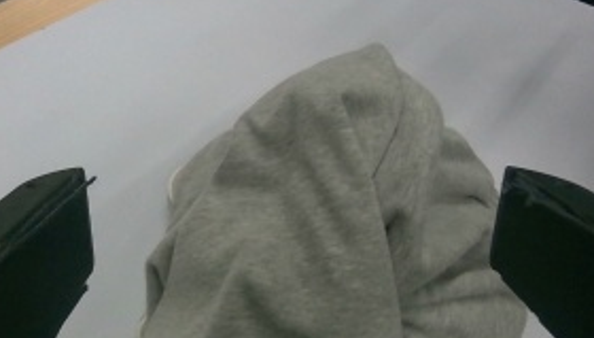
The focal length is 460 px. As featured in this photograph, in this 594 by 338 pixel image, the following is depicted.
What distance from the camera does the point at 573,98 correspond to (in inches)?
15.40

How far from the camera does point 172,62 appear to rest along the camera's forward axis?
0.375 metres

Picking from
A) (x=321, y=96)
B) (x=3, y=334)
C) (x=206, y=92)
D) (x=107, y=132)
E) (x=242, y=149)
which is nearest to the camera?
(x=3, y=334)

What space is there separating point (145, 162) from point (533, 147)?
0.282m

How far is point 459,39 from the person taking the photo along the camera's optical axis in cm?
42.7

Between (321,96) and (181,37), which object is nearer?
(321,96)

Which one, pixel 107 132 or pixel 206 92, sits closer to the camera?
pixel 107 132

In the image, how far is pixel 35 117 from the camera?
32.6 centimetres

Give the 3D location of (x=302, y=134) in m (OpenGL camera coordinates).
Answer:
(0.001, 0.013, -0.172)

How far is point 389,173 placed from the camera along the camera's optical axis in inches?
6.38

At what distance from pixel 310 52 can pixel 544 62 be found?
0.665 feet

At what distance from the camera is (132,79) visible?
359 millimetres

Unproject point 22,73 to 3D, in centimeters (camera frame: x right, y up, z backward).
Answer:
(-22.4, 7.8, -35.2)

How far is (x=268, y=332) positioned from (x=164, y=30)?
12.48 inches

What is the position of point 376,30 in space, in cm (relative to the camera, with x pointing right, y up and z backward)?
(7.1, 12.6, -42.5)

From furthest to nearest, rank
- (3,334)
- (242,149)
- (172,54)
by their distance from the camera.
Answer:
(172,54) → (242,149) → (3,334)

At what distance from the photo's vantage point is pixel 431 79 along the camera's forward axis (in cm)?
39.1

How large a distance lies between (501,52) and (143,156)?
0.320 m

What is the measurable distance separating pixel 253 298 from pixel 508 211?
0.098 metres

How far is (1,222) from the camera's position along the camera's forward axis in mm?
67

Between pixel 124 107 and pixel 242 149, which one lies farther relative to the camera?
pixel 124 107

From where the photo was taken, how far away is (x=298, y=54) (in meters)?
0.396
